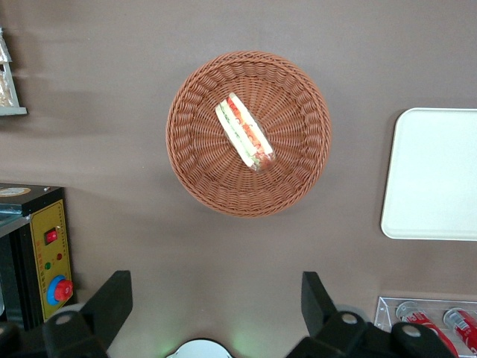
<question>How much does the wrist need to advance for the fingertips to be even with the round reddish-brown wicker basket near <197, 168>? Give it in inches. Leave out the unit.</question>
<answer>16.2</answer>
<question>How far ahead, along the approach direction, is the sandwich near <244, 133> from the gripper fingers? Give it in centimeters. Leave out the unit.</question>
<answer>32.3</answer>
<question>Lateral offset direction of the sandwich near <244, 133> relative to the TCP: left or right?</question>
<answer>right</answer>
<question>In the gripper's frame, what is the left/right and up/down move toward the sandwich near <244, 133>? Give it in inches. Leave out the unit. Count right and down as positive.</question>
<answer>0.8, -3.2</answer>
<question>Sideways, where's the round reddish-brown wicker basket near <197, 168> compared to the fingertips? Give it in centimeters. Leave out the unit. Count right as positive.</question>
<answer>-6.9</answer>
